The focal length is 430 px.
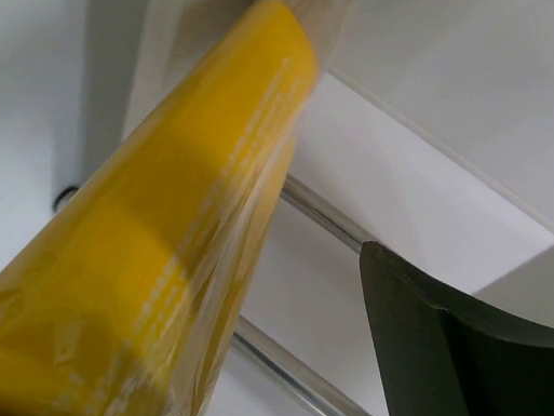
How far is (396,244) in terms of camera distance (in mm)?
479

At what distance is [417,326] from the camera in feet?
0.308

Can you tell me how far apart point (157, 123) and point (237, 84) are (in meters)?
0.029

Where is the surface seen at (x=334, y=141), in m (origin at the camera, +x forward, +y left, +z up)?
(0.518, -0.070, 0.082)

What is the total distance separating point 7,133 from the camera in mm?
221

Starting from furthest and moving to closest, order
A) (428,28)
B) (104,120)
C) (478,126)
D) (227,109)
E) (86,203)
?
(478,126) → (428,28) → (104,120) → (227,109) → (86,203)

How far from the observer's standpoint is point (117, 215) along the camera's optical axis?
81 mm

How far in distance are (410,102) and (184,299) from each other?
0.510 metres

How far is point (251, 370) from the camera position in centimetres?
37.8

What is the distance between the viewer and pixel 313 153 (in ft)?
1.636

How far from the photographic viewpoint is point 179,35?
0.169 metres

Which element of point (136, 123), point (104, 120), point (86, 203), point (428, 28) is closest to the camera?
point (86, 203)

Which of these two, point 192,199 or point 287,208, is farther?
point 287,208

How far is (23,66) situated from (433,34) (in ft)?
1.365

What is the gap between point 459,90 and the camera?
1.618ft

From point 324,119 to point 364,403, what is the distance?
1.052 ft

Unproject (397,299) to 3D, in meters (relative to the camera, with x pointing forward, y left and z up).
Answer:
(0.108, -0.030, -0.023)

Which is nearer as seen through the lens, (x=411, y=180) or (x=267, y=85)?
(x=267, y=85)

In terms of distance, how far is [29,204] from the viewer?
28.7 cm

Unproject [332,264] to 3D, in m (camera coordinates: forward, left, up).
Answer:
(0.437, -0.056, -0.057)

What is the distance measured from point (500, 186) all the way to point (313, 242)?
0.916 ft

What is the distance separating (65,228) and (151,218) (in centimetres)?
1.6

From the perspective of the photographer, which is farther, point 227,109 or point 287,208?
point 287,208
